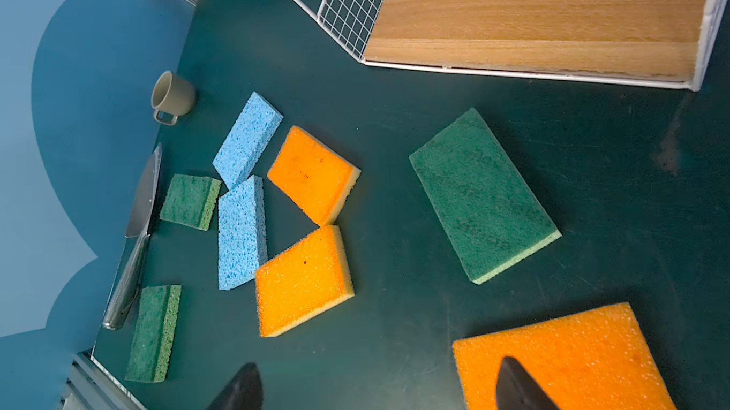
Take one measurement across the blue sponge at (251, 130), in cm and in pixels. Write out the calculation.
True span ≈ 12.3 cm
Endpoints: (223, 180), (268, 103)
Apparent span = √((268 - 223)² + (180 - 103)²) = 89 px
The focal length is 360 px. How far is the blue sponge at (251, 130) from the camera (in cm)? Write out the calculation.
Depth = focal length · true span / apparent span = 360 · 12.3 / 89 = 49.8 cm
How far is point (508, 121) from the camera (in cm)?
30.5
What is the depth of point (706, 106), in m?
0.23
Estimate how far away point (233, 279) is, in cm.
44.5
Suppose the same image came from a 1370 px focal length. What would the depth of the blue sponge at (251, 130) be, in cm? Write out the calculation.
Depth = focal length · true span / apparent span = 1370 · 12.3 / 89 = 189.3 cm
